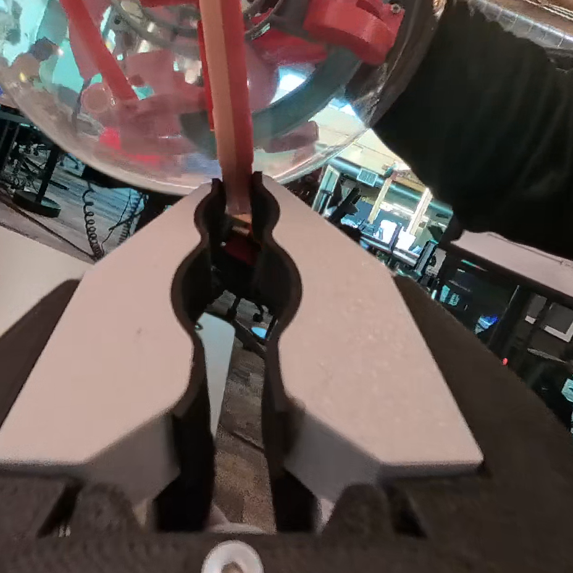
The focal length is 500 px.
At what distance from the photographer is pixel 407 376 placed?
79mm

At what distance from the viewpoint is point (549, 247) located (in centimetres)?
40.2

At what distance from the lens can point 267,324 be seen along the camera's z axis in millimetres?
3401

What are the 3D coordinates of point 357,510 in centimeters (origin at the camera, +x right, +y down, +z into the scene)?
(0.8, 2.5, 6.2)

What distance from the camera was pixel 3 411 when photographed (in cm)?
6.8

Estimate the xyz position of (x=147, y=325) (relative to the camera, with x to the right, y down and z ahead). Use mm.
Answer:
(-24, 6, 83)

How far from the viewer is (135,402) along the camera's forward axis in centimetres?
7.1

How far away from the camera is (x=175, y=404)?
0.07m

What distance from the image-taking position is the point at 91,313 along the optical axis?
84 mm

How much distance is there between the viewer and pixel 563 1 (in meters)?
4.00

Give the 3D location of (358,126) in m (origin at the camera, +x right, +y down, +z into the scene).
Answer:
(0.021, -0.048, 0.146)

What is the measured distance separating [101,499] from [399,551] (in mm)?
34

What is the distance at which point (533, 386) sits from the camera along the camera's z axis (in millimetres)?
2352
